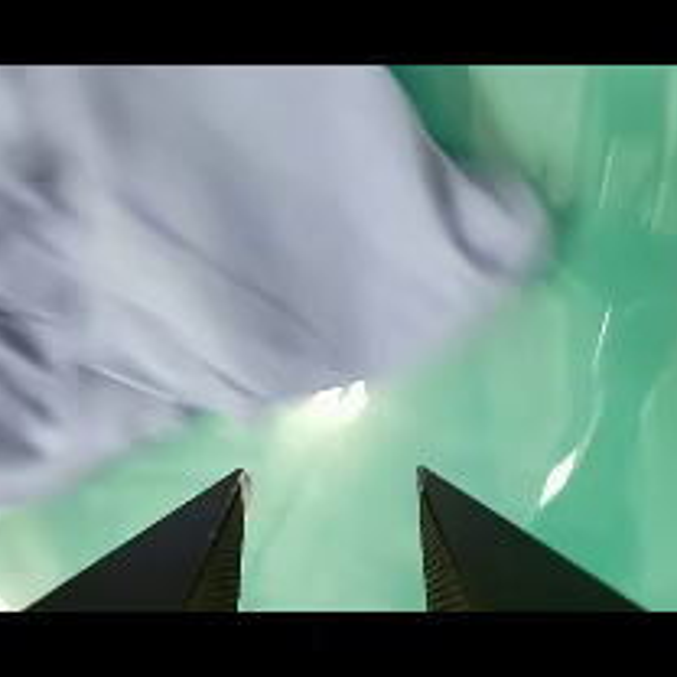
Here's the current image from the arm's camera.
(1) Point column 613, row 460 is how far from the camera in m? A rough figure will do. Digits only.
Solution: 0.28
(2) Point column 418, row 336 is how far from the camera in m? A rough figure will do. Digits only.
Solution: 0.28
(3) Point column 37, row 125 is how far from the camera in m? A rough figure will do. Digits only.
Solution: 0.30
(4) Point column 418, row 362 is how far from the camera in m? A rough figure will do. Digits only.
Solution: 0.29
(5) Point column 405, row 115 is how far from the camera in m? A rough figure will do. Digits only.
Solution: 0.26
